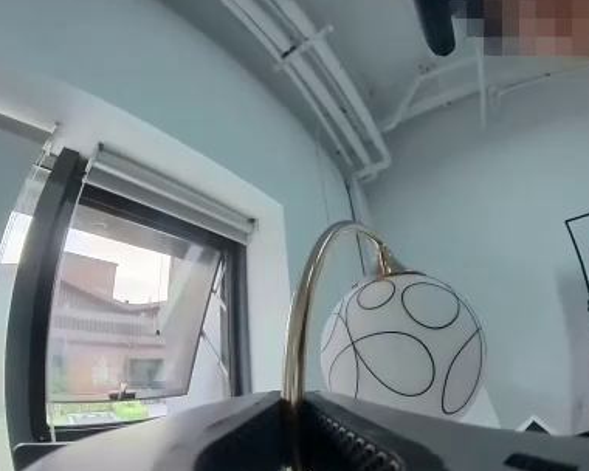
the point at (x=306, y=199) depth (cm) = 129.7
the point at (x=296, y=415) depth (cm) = 8.2
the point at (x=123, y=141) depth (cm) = 61.9
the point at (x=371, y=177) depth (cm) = 226.6
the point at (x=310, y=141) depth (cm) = 174.3
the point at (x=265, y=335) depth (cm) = 85.4
